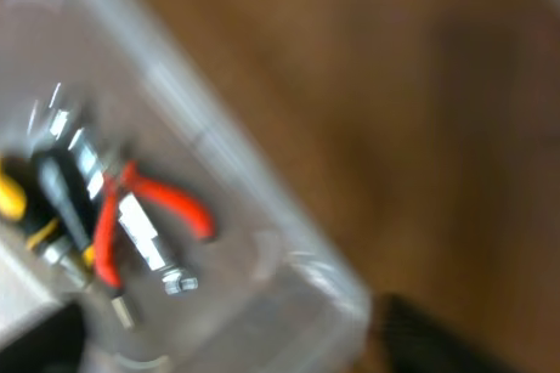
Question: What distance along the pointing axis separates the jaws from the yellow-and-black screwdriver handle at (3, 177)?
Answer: I'd say 167 millimetres.

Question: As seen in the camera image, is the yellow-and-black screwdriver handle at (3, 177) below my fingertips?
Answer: No.

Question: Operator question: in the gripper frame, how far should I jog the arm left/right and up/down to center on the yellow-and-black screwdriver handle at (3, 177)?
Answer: It's 156 millimetres to the left and 36 millimetres down.

